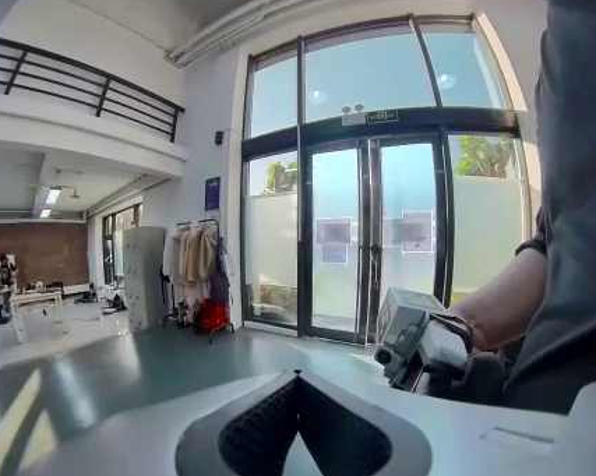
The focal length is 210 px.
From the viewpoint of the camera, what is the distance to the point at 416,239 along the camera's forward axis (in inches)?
83.76

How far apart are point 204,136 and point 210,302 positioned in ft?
8.144

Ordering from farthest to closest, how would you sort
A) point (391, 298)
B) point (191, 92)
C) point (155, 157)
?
point (191, 92) → point (155, 157) → point (391, 298)

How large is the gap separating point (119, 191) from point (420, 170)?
5894mm

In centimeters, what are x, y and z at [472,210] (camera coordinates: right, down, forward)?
(183.6, -34.9, 188.6)

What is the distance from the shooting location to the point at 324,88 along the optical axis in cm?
258.7

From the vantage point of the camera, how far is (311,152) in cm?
264.7

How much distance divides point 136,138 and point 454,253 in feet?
13.615

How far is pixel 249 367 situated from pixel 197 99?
4094 millimetres

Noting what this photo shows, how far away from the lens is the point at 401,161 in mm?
2233

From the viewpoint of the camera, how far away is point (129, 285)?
3.119 meters

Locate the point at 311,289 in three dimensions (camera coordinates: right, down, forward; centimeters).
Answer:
(17.6, 64.4, 258.2)

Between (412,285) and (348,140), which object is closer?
(412,285)

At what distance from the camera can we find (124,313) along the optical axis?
3.773m

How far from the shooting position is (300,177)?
263.6cm

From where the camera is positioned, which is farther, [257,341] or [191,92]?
[191,92]

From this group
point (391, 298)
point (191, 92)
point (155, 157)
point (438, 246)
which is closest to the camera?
point (391, 298)

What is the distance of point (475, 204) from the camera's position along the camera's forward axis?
6.150ft

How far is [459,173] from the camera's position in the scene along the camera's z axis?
1.951 meters

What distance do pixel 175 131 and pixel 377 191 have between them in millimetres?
3447

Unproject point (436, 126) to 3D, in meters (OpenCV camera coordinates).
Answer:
(1.518, -1.286, 2.023)

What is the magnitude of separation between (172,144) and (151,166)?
1.642 ft

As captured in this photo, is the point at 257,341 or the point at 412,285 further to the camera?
the point at 257,341
